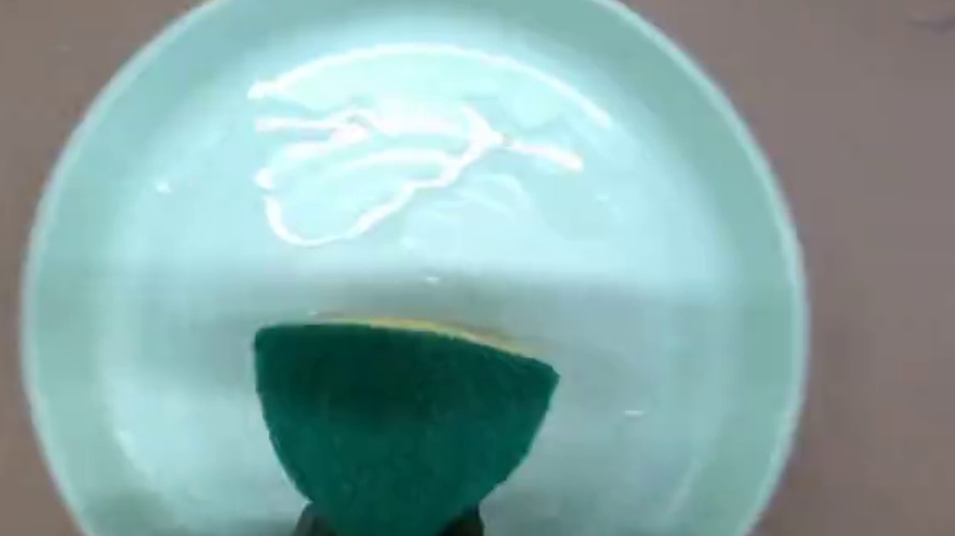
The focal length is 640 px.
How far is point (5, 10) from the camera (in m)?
0.158
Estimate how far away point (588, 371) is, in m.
0.165
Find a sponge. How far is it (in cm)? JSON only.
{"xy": [399, 421], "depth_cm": 12.1}
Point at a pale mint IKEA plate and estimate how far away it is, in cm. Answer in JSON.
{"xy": [418, 132], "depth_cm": 15.6}
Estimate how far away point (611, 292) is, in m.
0.161
